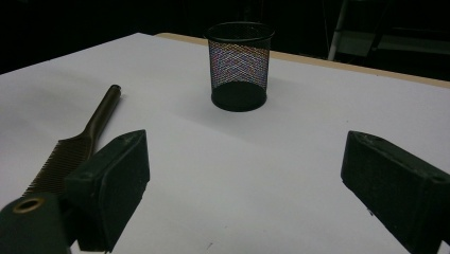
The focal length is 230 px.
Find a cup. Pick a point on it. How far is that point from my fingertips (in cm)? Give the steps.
Where the fingertips would meet: at (242, 140), depth ≈ 11.2 cm
Cup: at (242, 87), depth ≈ 29.7 cm
Ahead = object depth − fingertip depth = 29.7 − 11.2 = 18.5 cm
Right of the fingertips ≈ 1.4 cm
Down from the fingertips ≈ -5.7 cm
Straight-line distance = √(ahead² + right² + down²) = √(18.5² + 1.4² + (-5.7)²) = 19.4 cm
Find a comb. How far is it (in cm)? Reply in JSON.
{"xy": [73, 149], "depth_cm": 25.1}
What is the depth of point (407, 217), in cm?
6.5
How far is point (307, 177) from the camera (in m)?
0.224
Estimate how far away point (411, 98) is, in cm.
33.1
